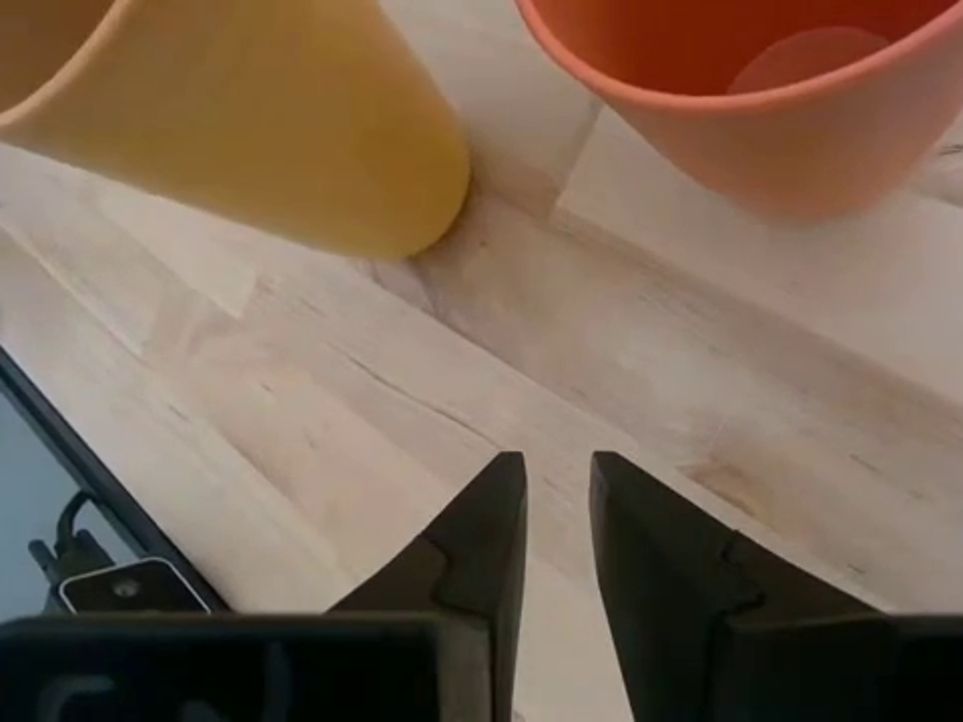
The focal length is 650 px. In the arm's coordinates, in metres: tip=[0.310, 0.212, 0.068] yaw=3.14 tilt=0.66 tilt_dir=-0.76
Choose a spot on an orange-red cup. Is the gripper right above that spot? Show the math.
Orange-red cup: pixel (793, 97)
Where the gripper would land: (686, 449)
Error right in the image ~ 0.039 m
Error up in the image ~ 0.049 m
Image right, in the arm's axes = (cos(yaw), sin(yaw)) = (cos(3.14), sin(3.14)) = (-1.000, 0.002)
Image up, in the arm's axes = (-sin(yaw), cos(yaw)) = (-0.002, -1.000)
Move = error right * image right + error up * image up = 0.039 * (-1.000, 0.002) + 0.049 * (-0.002, -1.000) = (-0.039, -0.049) m
Target = tip + move = (0.310, 0.212) + (-0.039, -0.049) = (0.271, 0.163) m
Distance to move = sqrt((-0.039)**2 + (-0.049)**2) = 0.063 m
Lined up (within 0.02 m)? 0.063 >= 0.02, so no
